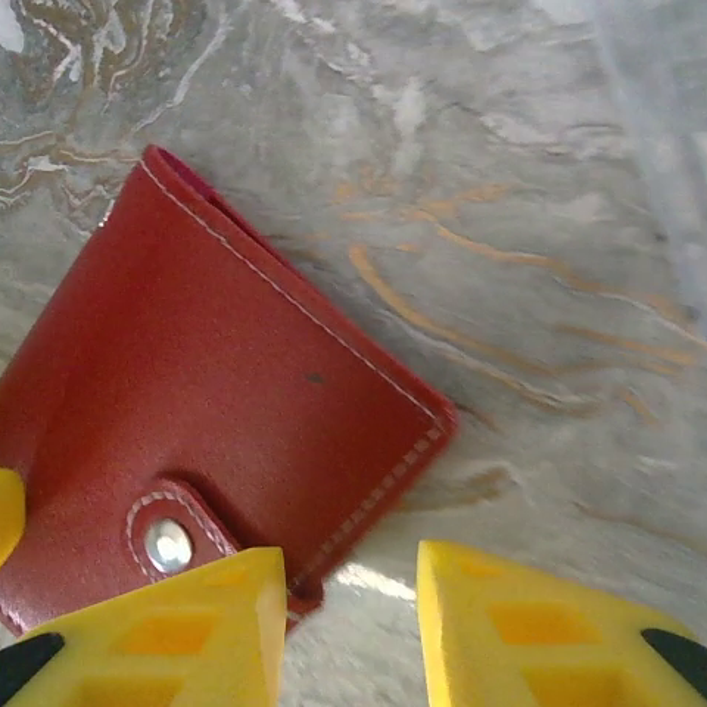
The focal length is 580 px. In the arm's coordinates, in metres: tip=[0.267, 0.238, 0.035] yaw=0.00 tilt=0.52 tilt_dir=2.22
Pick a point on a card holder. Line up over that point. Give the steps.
Card holder: at (187, 386)
Spot straight below the gripper: (365, 554)
Error right in the picture ≈ -0.031 m
Error up in the picture ≈ 0.030 m
Picture right, in the arm's axes = (cos(yaw), sin(yaw)) = (cos(0.00), sin(0.00)) = (1.000, 0.000)
Picture up, in the arm's axes = (-sin(yaw), cos(yaw)) = (0.000, 1.000)
Move = error right × picture right + error up × picture up = -0.031 × (1.000, 0.000) + 0.030 × (0.000, 1.000) = (-0.031, 0.030) m
Goal = tip + move = (0.267, 0.238) + (-0.031, 0.030) = (0.236, 0.268) m
Length of the move = √((-0.031)² + 0.030²) = 0.043 m
Lined up to begin with (within 0.02 m)? 0.043 ≥ 0.02, so no
